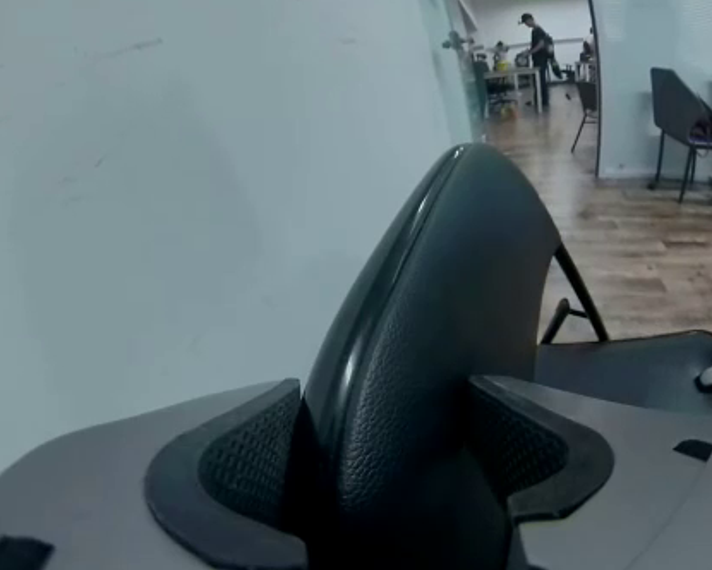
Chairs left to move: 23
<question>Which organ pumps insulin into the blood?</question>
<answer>The pancreas</answer>
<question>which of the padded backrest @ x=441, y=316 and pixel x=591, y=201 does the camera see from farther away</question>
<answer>I'd go with pixel x=591, y=201.</answer>
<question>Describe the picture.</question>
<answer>A gripper's fingers are around a black chair back beside a pale wall, with a wood-look floor, more chairs and a person standing near a table in the background.</answer>
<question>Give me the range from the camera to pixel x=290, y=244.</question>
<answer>Depth: 13 in.</answer>
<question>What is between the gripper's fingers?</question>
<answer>The top of a black, leather-like chair back is between the fingers.</answer>
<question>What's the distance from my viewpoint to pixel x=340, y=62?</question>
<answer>Depth: 14 in.</answer>
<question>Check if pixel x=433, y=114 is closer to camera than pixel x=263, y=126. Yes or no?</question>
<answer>no</answer>
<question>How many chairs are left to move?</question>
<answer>There are 23 chairs left to move.</answer>
